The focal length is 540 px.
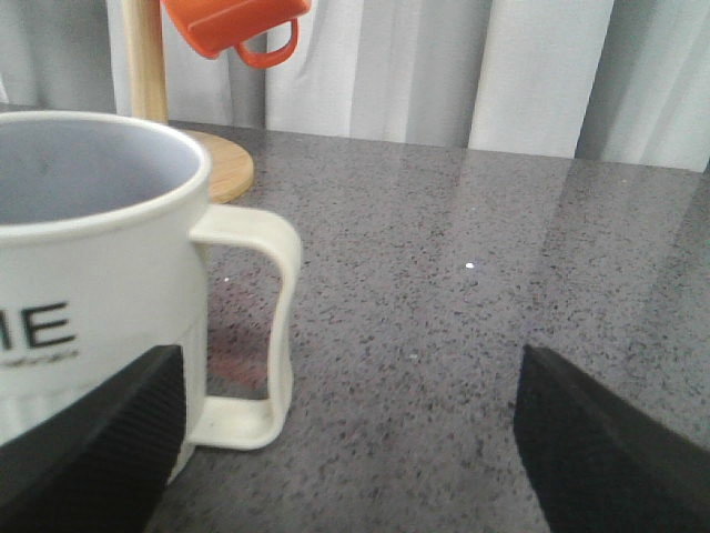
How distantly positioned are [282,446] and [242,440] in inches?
0.79

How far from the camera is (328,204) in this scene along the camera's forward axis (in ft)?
1.185

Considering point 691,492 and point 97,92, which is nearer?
point 691,492

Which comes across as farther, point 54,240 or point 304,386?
point 304,386

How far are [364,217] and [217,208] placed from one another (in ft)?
0.681

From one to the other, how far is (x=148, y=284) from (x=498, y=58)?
0.400 m

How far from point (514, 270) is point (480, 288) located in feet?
0.104

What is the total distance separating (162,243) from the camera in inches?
5.01

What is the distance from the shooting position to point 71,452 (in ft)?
0.239

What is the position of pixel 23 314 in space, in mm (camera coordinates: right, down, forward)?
(-67, 13, 113)

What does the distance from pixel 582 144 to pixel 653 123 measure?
5.8 centimetres

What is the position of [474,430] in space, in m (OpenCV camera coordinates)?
(0.045, 0.065, 0.202)

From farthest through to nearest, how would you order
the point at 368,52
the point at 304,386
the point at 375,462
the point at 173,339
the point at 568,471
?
the point at 368,52
the point at 304,386
the point at 375,462
the point at 173,339
the point at 568,471

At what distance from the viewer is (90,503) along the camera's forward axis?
7.8cm

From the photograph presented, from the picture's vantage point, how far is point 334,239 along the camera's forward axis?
32.1 centimetres

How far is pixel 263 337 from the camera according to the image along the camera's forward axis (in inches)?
9.29

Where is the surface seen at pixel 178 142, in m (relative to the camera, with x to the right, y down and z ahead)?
(-0.052, -0.033, 0.164)

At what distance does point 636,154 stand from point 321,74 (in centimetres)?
29.1

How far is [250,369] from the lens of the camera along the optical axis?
0.716ft

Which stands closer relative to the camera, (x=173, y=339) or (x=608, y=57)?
(x=173, y=339)

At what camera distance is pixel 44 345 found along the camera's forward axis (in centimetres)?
11.9

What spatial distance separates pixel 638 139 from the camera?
490 millimetres

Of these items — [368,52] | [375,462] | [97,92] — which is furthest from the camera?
[97,92]
